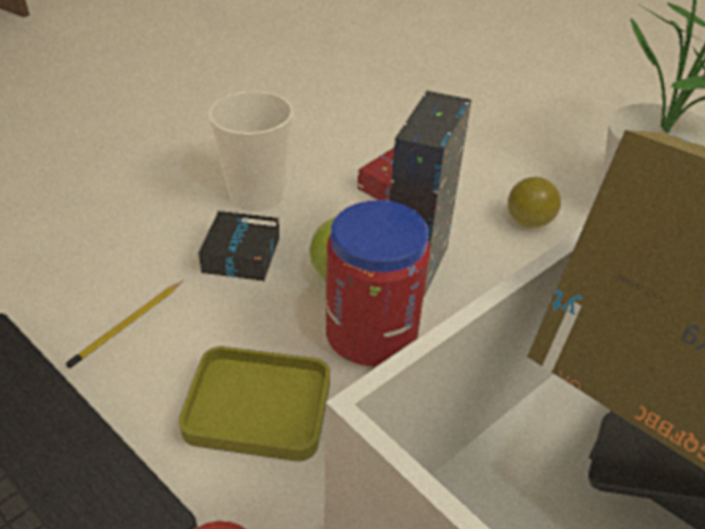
Prompt: Depth of the spot at column 459, row 237 from the viewer, in centimeters? Number only.
Response: 78.7

Prompt: What is the direct line distance between the box at column 430, row 166 and the pencil at column 120, row 326, in centimeters? Number only.
Response: 32.2

Prompt: If I'm looking through this camera, how far away is the spot at column 255, row 406, in centimeters? Number only.
Response: 60.3

Prompt: How far off is the box at column 430, row 166 from whoever took this picture, in centimeters? Number only.
Response: 60.8

